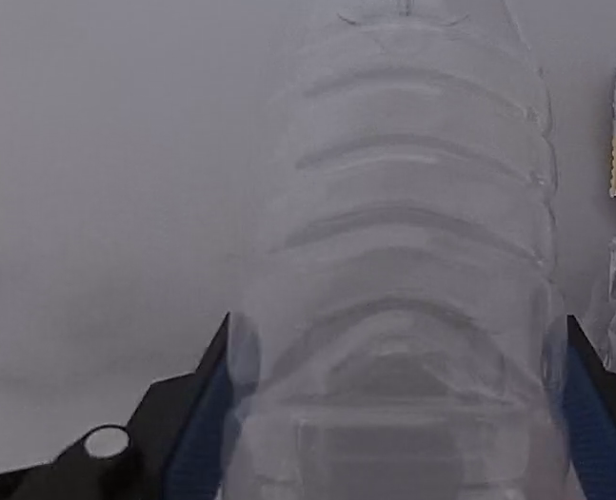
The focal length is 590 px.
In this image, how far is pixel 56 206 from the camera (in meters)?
0.164

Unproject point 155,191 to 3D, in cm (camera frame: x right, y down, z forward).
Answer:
(-4.4, -1.6, 16.3)

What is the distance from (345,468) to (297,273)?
0.031 meters

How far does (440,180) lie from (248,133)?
0.284ft

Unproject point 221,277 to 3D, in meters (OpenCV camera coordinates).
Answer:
(-0.023, 0.007, 0.154)

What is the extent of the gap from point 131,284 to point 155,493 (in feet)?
0.297

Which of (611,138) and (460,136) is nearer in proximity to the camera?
(460,136)

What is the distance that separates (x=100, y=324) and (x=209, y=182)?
1.97 inches

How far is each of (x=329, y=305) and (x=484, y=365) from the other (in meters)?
0.025

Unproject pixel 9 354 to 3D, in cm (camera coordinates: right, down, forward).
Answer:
(-8.7, 3.1, 15.3)

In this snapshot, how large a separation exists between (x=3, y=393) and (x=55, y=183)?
0.209 ft

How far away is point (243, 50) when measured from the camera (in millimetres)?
175

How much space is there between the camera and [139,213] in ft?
0.530

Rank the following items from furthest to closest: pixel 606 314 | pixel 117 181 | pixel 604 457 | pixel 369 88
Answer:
pixel 117 181 > pixel 606 314 > pixel 369 88 > pixel 604 457

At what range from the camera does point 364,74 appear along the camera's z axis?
0.101 metres

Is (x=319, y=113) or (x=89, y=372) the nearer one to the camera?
(x=319, y=113)

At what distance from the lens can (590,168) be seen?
0.155 metres

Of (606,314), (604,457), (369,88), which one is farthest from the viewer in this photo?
(606,314)

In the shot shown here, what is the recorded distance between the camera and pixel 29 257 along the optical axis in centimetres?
16.0

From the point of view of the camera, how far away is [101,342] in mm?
152

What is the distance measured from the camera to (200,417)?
8.6 centimetres

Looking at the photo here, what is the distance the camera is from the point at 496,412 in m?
0.082

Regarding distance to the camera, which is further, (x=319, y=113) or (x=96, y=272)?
(x=96, y=272)
